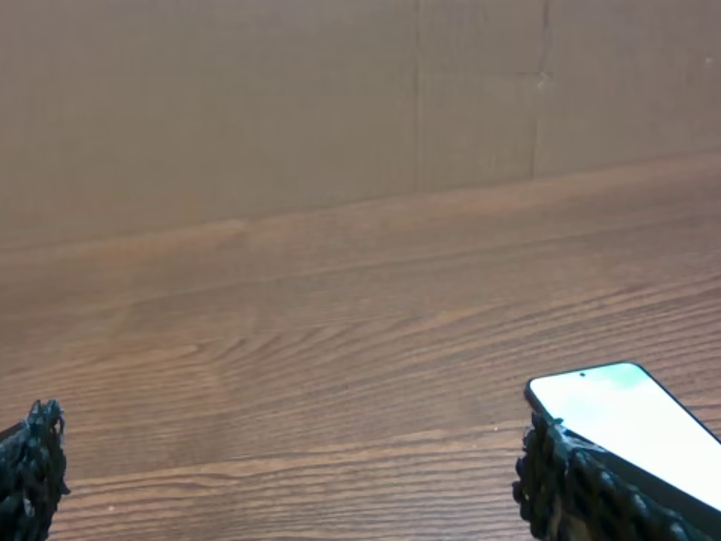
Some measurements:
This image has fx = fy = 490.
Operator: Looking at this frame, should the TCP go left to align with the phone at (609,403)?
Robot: no
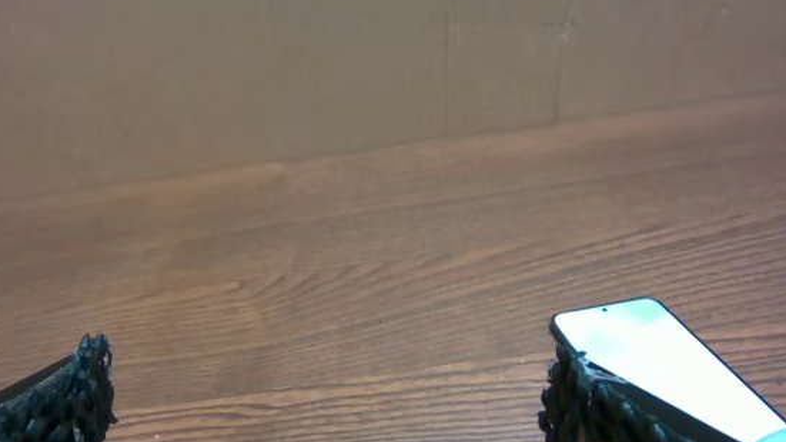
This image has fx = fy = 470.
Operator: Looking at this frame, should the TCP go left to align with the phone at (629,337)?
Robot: no
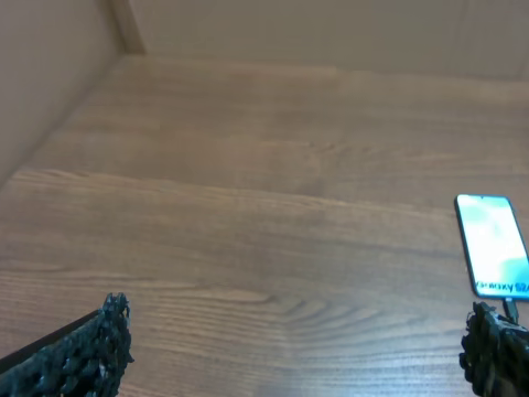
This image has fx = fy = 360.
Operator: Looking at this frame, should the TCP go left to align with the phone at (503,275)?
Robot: no
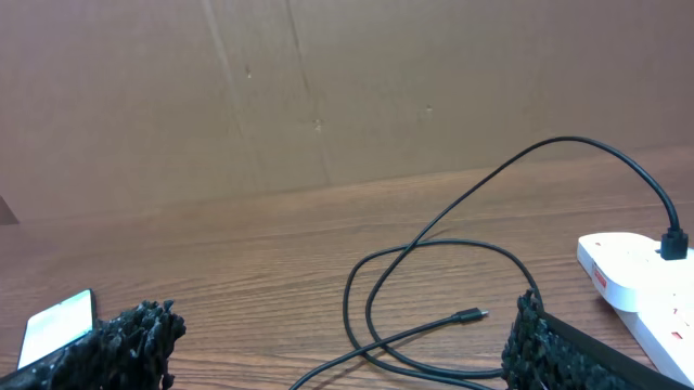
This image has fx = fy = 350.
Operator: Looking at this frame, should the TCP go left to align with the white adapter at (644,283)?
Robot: no
